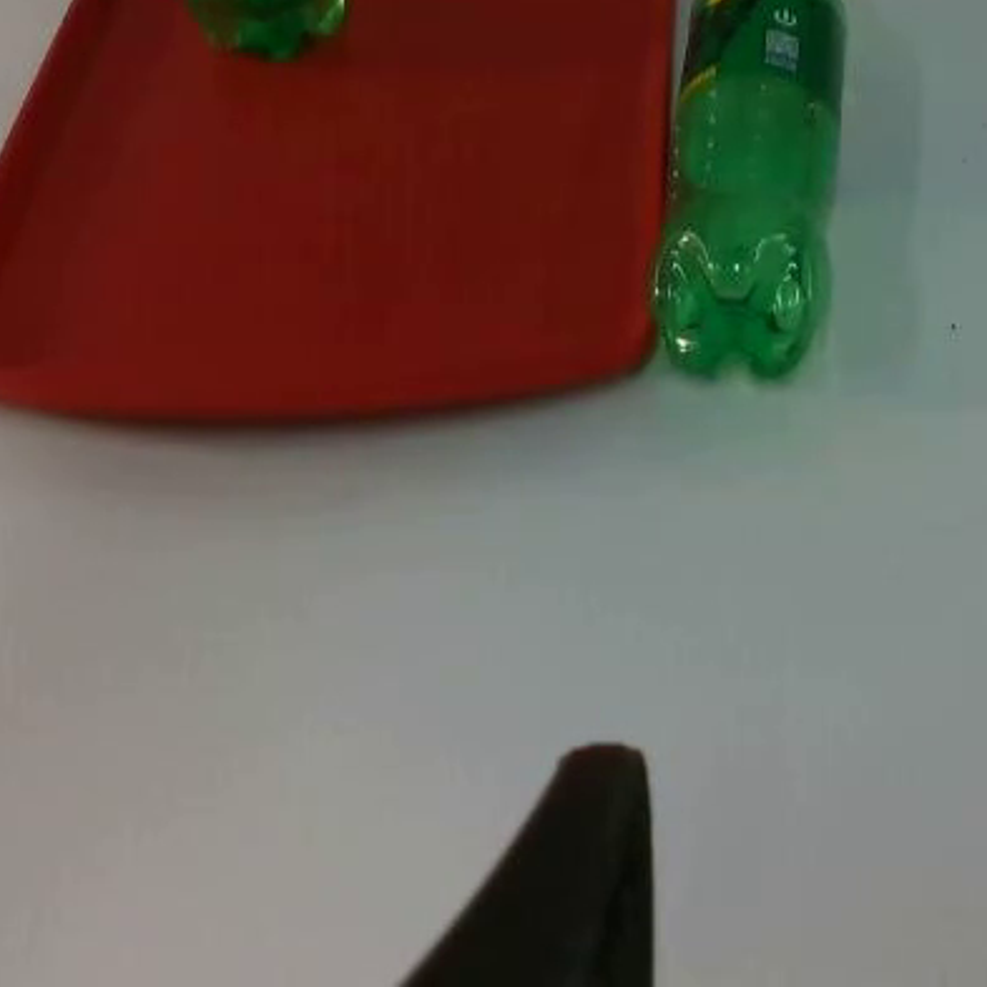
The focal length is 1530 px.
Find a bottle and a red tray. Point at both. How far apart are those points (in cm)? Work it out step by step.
Bottle: pixel (739, 277), depth ≈ 48.1 cm
Red tray: pixel (405, 219), depth ≈ 57.6 cm
Gap across the image ≈ 12.8 cm
Depth gap = 57.6 - 48.1 = 9.5 cm
Total distance = √(gap across the image² + depth gap²) = √(12.8² + 9.5²) = 15.9 cm
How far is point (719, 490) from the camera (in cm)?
48.6
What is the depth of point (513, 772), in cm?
42.7
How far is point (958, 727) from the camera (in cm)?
42.9
